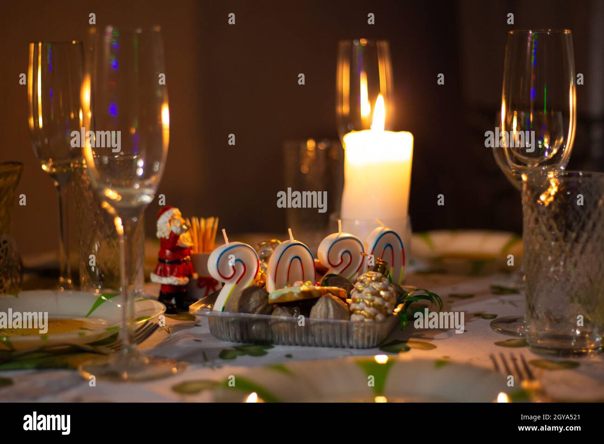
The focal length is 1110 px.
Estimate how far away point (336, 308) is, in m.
0.742
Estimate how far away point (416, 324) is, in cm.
81.2
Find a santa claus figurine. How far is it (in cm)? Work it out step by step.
Location: (173, 259)
Edges: (171, 206), (175, 311)
Size in the image = √((175 - 171)² + (311 - 206)²) = 105 px
Physical size ≈ 8.1 cm
Depth = focal length · physical size / size in the image = 1110 · 8.1 / 105 = 85.6 cm
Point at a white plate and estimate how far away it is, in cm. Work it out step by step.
Location: (365, 381)
Edges: (179, 384), (505, 381)
Size in the image = √((505 - 179)² + (384 - 381)²) = 326 px
Physical size ≈ 20.8 cm
Depth = focal length · physical size / size in the image = 1110 · 20.8 / 326 = 70.8 cm
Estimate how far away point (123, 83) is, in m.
0.674
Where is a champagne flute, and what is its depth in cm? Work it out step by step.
Location: (127, 164)
Edges: (125, 30), (130, 379)
Size in the image = √((130 - 125)² + (379 - 30)²) = 349 px
Physical size ≈ 21.4 cm
Depth = focal length · physical size / size in the image = 1110 · 21.4 / 349 = 68.1 cm
